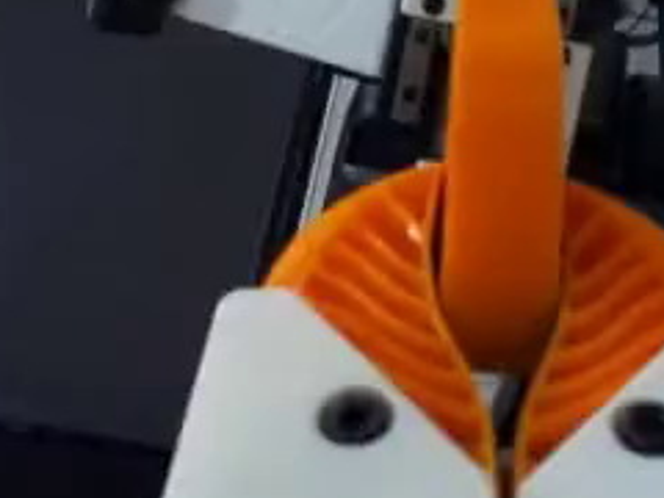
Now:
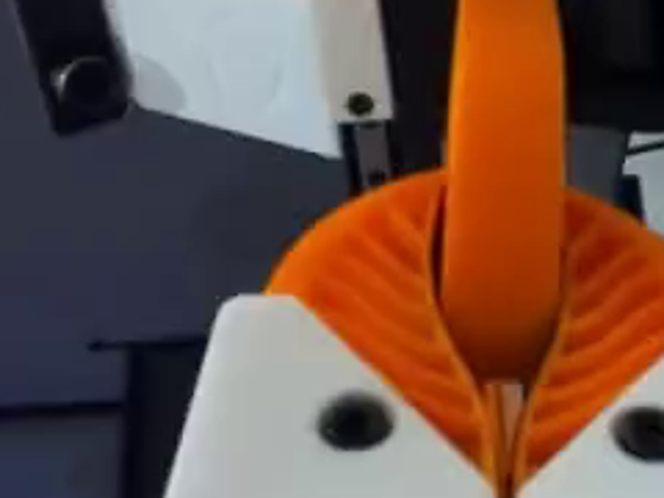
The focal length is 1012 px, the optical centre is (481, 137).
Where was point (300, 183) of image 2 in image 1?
[80, 281]
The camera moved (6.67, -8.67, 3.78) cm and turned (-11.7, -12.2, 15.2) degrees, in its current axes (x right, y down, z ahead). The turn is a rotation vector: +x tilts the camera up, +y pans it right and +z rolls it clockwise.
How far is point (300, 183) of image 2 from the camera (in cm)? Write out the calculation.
In image 1: (80, 281)
Lens distortion: small
Without the rotation = (80, 281) rotated by (11.7, 12.2, -15.2) degrees = (337, 138)
Shift in y = 138 − 183 = -45 px
Pixels from centre = 138 − 137 = 1 px
Depth = (focal length × move down − pixels from centre × move ahead) ÷ shift = (1012 × (-8.67) − 1 × 3.78) ÷ (-45) = (-8774.04 − 3.78) ÷ (-45) = -8777.82 ÷ (-45) = 195.1 cm
